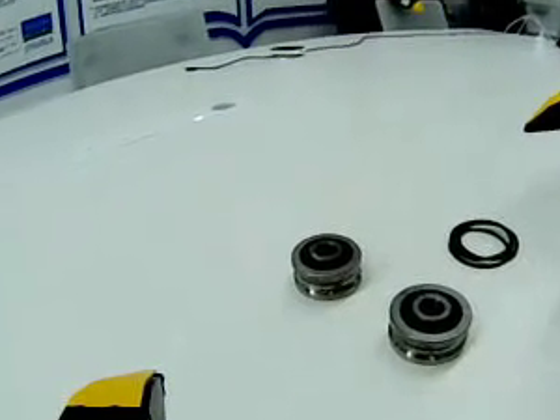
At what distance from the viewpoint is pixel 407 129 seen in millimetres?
441

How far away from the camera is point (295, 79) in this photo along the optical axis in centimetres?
71.8

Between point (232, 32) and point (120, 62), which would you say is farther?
point (232, 32)

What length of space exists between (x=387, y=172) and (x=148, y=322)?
242mm

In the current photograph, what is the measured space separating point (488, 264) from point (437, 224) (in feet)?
0.181

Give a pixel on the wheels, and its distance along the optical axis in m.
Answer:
[327,266], 0.221 m

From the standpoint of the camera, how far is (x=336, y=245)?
9.19 inches

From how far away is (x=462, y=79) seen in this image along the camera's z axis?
64.3cm

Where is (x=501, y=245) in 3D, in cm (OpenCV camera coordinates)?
(15.0, 2.6, 24.0)

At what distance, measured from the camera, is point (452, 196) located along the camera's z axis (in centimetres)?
30.1

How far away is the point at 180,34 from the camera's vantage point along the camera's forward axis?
3.547 ft

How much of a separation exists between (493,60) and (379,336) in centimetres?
90.3

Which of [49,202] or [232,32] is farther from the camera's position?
[232,32]

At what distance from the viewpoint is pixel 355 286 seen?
22.7cm

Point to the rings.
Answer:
(482, 241)

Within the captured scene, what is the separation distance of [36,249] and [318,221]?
25.0 centimetres

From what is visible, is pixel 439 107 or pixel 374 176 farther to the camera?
pixel 439 107

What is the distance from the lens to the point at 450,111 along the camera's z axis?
1.611 ft

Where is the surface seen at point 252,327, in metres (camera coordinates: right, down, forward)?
(-0.017, 0.065, 0.212)
